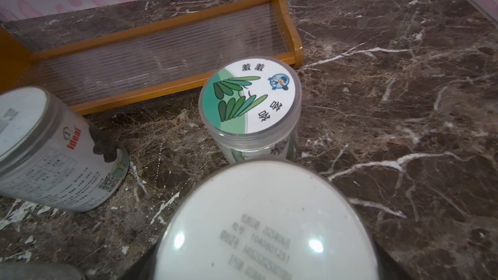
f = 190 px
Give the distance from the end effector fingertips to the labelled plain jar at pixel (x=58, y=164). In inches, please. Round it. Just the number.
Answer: 8
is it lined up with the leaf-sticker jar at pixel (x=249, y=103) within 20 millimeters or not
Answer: no
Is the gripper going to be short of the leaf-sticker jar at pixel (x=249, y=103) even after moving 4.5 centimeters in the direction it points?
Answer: yes
